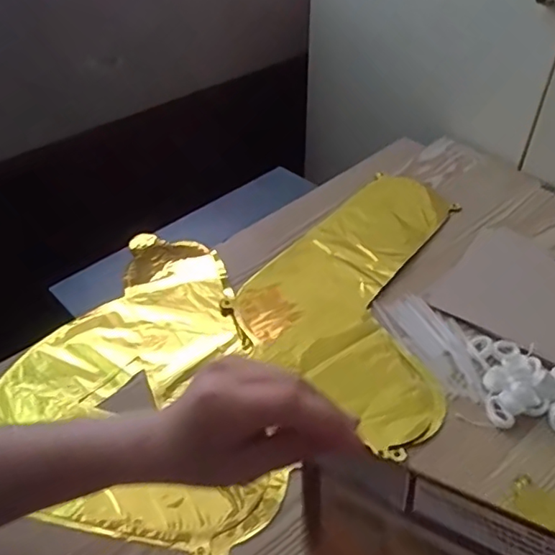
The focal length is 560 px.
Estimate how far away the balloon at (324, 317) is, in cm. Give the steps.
Endpoints: (257, 359), (450, 204)
Real size: about 28.2 cm
Size in the image = sqrt((450 - 257)^2 + (359 - 204)^2) = 248 px
Depth = focal length * real size / size in the image = 560 * 28.2 / 248 = 63.7 cm
